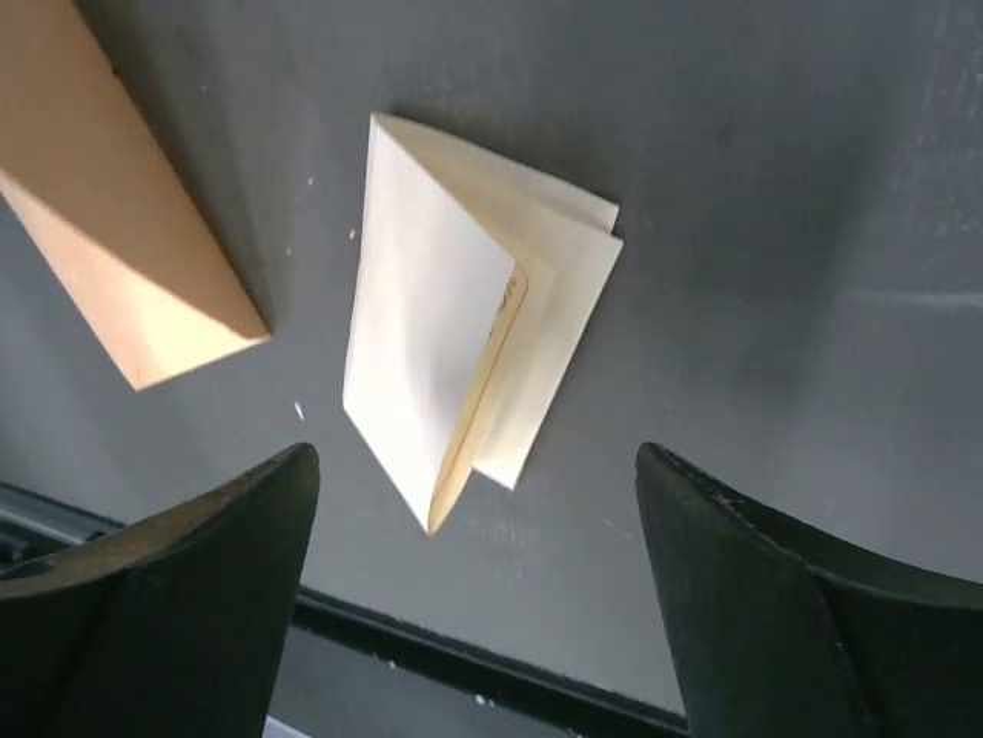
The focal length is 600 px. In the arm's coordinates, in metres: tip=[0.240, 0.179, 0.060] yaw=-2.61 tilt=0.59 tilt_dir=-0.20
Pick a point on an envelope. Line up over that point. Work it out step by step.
Envelope: pixel (489, 257)
Going straight down, the gripper lands at: (546, 375)
Error right in the image: about -0.001 m
Error up in the image: about 0.048 m
Image right, in the arm's axes = (cos(yaw), sin(yaw)) = (cos(-2.61), sin(-2.61)) = (-0.862, -0.507)
Image up, in the arm's axes = (-sin(yaw), cos(yaw)) = (0.507, -0.862)
Move = error right * image right + error up * image up = -0.001 * (-0.862, -0.507) + 0.048 * (0.507, -0.862) = (0.025, -0.041) m
Target = tip + move = (0.240, 0.179) + (0.025, -0.041) = (0.265, 0.138) m
Distance to move = sqrt(0.025^2 + (-0.041)^2) = 0.048 m
Lined up to begin with (within 0.02 m)? 0.048 >= 0.02, so no
